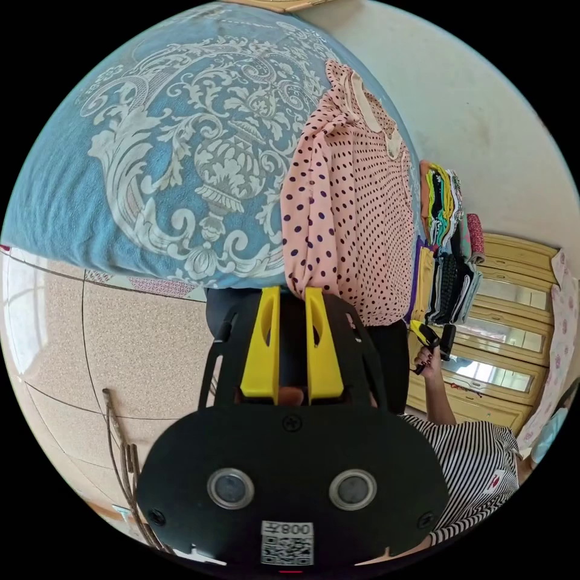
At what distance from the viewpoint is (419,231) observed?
0.77 metres

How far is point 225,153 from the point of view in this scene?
0.14 m

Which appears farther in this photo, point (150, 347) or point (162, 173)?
point (150, 347)

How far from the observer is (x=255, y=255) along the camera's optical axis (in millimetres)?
183

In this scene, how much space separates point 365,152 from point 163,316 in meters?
0.94

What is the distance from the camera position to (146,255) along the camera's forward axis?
4.89 inches

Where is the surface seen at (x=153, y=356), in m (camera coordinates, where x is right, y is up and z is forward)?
(-0.665, -0.293, 0.624)

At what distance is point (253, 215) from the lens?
17.2cm

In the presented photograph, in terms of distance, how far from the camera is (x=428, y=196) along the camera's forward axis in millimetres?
742

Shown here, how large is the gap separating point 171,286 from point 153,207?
2.257ft

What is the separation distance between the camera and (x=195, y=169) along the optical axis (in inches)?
4.85

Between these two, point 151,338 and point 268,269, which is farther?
point 151,338

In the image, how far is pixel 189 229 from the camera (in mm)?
134

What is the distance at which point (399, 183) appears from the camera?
0.41 metres

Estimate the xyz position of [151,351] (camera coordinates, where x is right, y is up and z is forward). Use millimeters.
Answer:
(-667, -270, 618)

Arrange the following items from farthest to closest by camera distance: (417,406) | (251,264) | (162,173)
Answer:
(417,406) → (251,264) → (162,173)

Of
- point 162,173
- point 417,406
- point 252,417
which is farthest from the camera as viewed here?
point 417,406

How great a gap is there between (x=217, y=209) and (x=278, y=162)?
11.2 centimetres

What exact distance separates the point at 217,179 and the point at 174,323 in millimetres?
766

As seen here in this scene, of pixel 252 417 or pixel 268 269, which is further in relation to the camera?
pixel 268 269

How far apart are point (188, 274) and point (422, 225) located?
121.9 cm

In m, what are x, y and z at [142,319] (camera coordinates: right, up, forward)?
(-0.667, -0.111, 0.584)

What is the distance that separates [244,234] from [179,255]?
70mm
